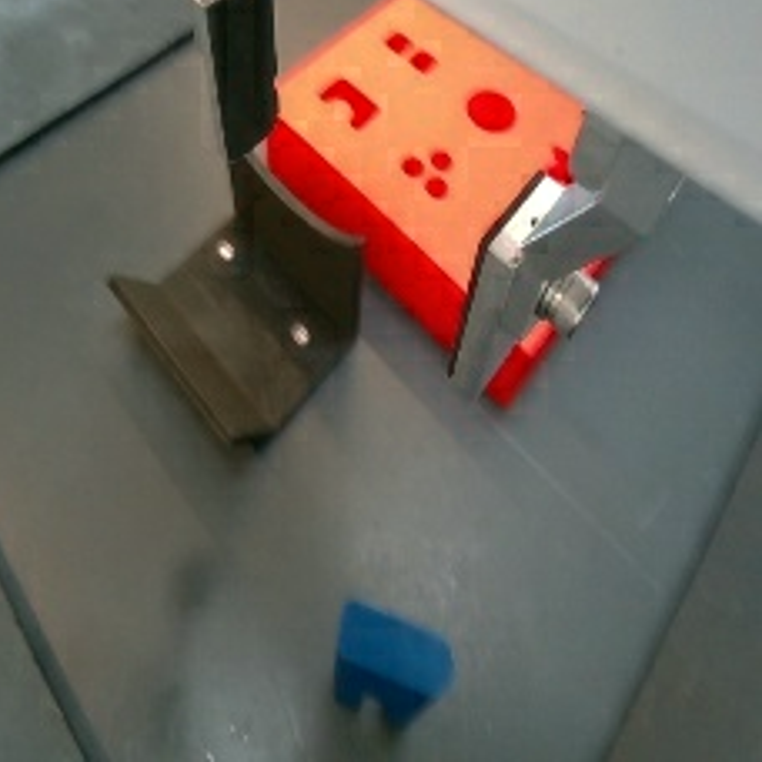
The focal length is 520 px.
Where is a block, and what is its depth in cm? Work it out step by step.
Location: (382, 656)
Edge pixels: (339, 649), (446, 689)
Span in pixels = √((446 - 339)² + (689 - 649)²) = 114 px
Real span ≈ 3.6 cm
Depth = focal length · real span / span in pixels = 520 · 3.6 / 114 = 16.4 cm
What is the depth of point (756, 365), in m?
0.340
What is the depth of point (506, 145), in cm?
35.6
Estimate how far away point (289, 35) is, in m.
0.493
